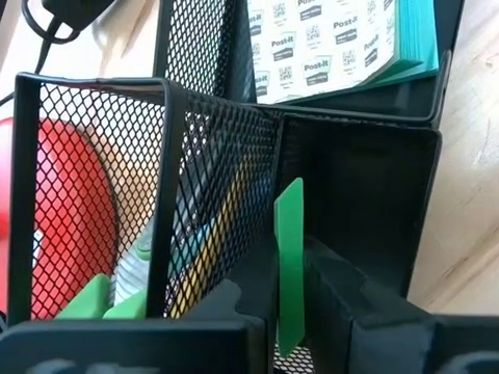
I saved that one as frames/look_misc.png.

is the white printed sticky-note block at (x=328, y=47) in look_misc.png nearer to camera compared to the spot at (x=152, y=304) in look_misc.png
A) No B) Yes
A
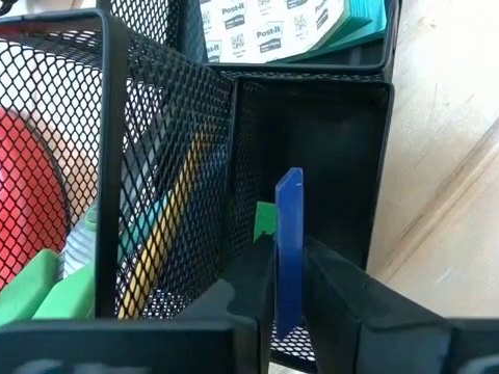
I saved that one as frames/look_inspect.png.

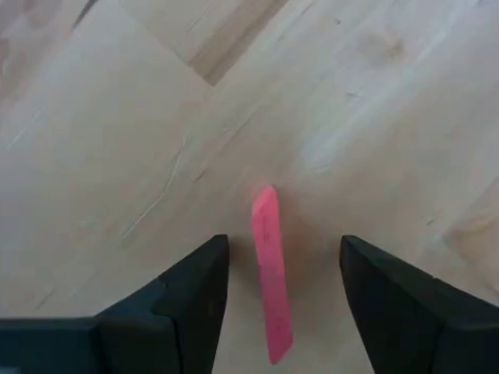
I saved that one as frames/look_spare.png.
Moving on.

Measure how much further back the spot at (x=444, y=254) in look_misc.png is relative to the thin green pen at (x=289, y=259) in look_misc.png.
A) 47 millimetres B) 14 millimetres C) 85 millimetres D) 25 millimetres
A
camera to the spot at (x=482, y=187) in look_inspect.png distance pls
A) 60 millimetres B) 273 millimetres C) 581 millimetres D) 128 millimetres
D
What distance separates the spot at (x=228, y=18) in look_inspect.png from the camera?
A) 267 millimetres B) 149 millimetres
B
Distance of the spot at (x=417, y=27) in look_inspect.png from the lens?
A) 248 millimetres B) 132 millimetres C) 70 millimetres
B
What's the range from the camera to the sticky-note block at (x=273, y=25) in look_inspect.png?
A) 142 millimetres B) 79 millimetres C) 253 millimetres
A
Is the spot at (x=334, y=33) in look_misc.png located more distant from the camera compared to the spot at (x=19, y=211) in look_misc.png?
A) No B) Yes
B
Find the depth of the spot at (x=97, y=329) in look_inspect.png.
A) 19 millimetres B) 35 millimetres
B
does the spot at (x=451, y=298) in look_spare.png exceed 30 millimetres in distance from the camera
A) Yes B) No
A
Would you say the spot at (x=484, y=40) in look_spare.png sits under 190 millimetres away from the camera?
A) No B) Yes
B
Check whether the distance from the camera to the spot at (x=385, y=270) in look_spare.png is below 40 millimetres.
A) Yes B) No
B
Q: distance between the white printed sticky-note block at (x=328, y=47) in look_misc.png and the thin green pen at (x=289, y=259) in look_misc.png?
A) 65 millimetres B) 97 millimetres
B
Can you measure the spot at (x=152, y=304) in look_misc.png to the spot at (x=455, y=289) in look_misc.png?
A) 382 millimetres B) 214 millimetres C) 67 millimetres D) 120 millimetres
D
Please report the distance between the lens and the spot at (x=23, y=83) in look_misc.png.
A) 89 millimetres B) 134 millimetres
A
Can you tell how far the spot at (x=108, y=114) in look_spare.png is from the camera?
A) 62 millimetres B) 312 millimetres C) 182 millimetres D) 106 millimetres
D
